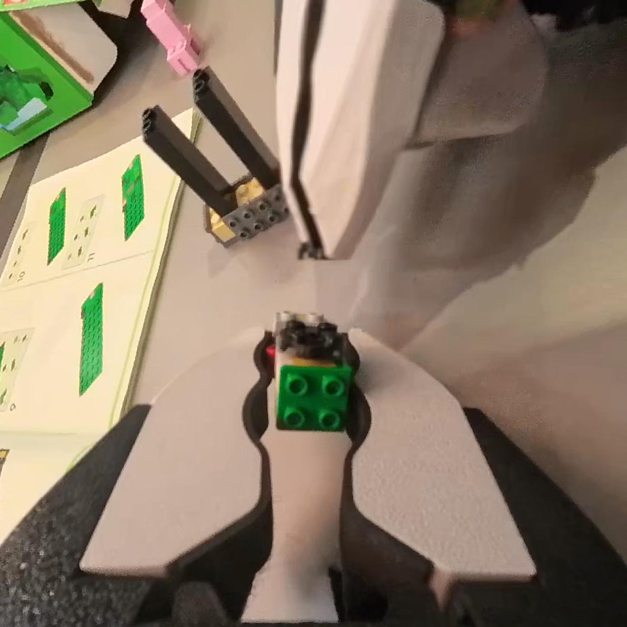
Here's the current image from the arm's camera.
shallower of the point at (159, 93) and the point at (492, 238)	the point at (492, 238)
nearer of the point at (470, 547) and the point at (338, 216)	the point at (470, 547)
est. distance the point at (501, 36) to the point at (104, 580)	134 millimetres
